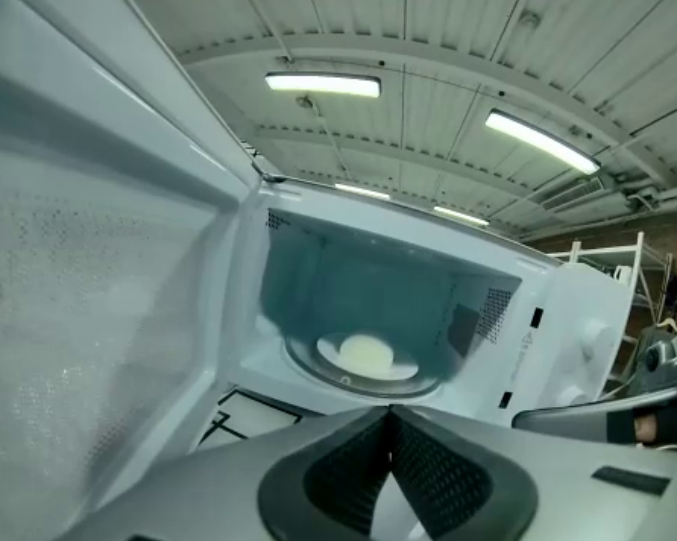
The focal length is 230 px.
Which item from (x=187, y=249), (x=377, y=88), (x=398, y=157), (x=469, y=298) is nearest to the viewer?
(x=187, y=249)

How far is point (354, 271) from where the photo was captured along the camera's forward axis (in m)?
0.489

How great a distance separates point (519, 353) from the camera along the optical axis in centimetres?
19.0

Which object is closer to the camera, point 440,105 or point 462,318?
point 462,318

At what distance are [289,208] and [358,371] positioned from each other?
8.01 inches

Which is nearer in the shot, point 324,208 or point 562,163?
point 324,208

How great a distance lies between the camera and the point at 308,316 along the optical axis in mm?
485

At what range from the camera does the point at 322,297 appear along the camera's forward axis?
496mm

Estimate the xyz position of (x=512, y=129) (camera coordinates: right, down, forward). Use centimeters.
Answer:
(143.8, -129.7, 150.8)

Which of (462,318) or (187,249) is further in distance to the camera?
(462,318)

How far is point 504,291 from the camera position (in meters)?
0.222

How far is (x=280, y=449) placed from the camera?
62mm

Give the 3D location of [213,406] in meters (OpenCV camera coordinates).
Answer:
(-0.130, 0.129, 0.198)

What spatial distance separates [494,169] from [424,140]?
1.141 m

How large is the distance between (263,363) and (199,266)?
5.85 inches

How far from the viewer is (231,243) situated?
199 mm

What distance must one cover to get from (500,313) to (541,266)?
0.073 m

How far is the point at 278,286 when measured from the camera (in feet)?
1.183

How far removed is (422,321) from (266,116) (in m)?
4.057

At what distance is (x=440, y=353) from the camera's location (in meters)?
0.376

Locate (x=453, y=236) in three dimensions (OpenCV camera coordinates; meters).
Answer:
(0.109, -0.035, 0.204)

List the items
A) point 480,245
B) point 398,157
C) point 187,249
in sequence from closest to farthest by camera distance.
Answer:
point 187,249 → point 480,245 → point 398,157

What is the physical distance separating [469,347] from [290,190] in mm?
298
